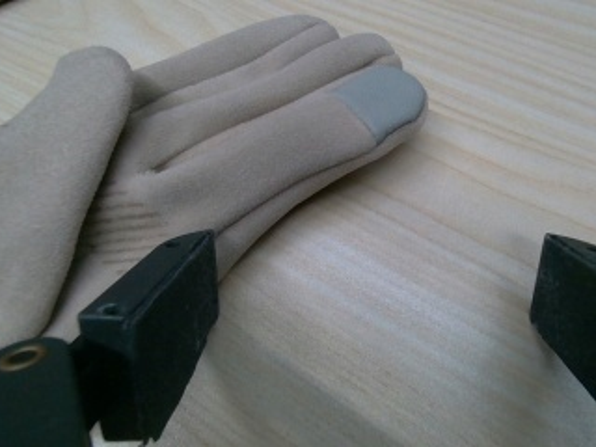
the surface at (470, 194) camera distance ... 12 centimetres
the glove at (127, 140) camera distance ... 11 centimetres
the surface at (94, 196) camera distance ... 10 centimetres
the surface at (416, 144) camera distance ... 13 centimetres
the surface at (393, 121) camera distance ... 11 centimetres
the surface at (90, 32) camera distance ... 16 centimetres
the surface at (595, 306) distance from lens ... 6 centimetres
